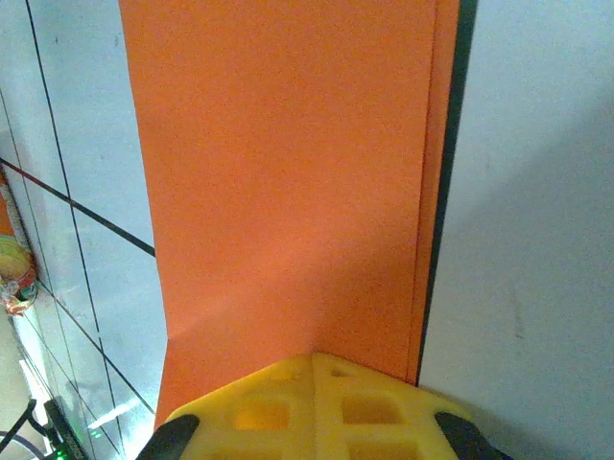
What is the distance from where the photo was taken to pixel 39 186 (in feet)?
0.692

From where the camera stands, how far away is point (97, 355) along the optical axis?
0.768ft

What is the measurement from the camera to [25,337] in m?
0.497

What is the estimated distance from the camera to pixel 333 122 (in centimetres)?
6.4

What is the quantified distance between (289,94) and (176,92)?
38 mm

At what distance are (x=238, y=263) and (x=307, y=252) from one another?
0.024 m

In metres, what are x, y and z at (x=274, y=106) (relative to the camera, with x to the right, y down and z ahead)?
(-0.006, -0.024, 0.072)

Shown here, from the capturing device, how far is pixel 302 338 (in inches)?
3.32

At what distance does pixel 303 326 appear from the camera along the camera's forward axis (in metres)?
0.083

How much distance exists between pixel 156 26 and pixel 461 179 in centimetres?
8.1

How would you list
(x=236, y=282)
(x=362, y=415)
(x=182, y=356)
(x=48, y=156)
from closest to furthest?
1. (x=362, y=415)
2. (x=236, y=282)
3. (x=182, y=356)
4. (x=48, y=156)

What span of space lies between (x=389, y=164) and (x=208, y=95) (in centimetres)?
4.7

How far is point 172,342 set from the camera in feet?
0.436

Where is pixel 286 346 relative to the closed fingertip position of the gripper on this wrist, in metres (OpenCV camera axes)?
(-0.007, -0.008, -0.004)

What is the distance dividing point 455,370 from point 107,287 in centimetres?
16.5

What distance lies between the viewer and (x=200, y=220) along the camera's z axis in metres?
0.099

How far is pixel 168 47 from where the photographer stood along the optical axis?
0.292 ft

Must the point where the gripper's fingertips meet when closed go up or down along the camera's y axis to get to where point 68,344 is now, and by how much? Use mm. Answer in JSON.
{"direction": "down", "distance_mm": 52}

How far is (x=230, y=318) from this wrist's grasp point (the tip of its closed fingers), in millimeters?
27

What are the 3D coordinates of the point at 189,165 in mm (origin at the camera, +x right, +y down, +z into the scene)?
(-30, -18, 98)

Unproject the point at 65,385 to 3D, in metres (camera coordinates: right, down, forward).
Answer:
(-0.236, 0.149, 0.368)

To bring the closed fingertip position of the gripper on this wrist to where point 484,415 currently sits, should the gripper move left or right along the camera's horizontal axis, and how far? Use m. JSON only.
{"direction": "right", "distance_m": 0.026}

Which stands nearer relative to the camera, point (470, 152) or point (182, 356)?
point (470, 152)

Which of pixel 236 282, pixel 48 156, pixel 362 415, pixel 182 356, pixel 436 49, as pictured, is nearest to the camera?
pixel 436 49

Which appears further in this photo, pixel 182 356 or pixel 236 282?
pixel 182 356

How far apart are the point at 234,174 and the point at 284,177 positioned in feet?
0.052
